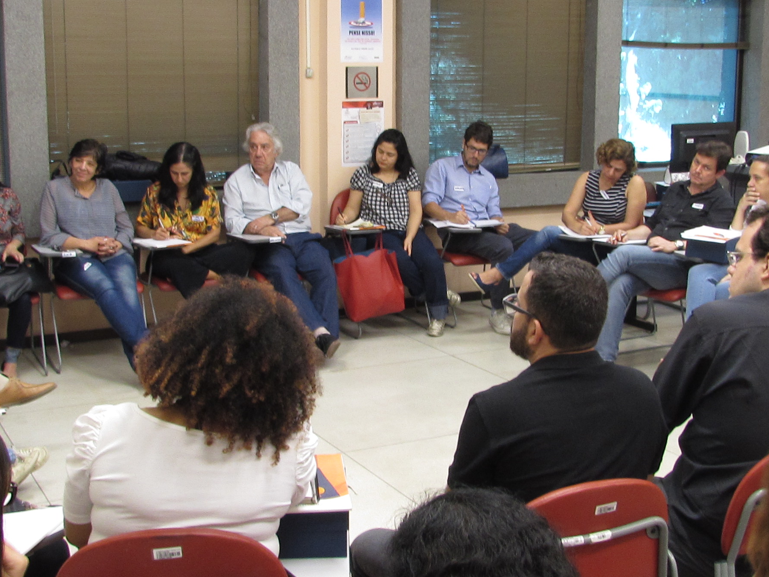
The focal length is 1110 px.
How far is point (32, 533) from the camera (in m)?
2.492
